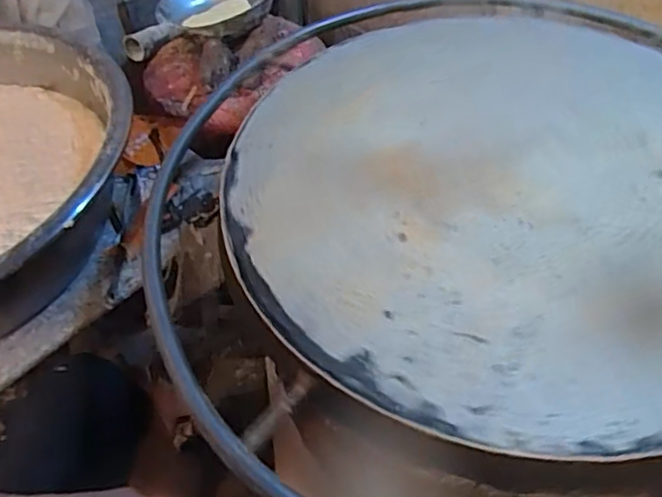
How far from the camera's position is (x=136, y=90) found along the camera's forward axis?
1.092 meters

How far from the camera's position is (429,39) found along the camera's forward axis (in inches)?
31.48

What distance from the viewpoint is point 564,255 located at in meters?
0.559

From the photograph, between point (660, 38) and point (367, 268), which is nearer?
point (367, 268)

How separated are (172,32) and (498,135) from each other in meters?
0.586

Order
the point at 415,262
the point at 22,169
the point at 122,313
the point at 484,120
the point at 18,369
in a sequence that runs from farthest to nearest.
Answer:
the point at 122,313, the point at 22,169, the point at 18,369, the point at 484,120, the point at 415,262

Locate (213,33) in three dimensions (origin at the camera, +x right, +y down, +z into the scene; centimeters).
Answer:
(-19.8, -36.7, 99.5)

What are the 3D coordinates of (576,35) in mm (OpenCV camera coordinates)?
(350, -303, 805)

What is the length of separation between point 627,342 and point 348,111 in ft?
1.305

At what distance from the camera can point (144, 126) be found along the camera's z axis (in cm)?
102.7

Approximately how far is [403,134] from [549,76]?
22.3 cm

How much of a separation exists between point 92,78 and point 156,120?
0.438 ft

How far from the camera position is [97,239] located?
874 mm

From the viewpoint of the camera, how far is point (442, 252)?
57.4 centimetres

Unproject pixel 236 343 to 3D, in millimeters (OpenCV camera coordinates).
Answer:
(-232, 233, 1530)

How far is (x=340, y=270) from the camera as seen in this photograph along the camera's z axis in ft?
1.888

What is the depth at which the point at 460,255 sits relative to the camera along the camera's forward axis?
0.570m

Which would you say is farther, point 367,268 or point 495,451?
point 367,268

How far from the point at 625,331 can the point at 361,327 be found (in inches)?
8.96

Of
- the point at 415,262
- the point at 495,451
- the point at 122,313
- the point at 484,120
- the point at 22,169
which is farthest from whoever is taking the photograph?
the point at 122,313

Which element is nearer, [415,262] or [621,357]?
[621,357]

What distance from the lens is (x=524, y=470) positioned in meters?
0.457

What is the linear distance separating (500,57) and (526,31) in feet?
0.301
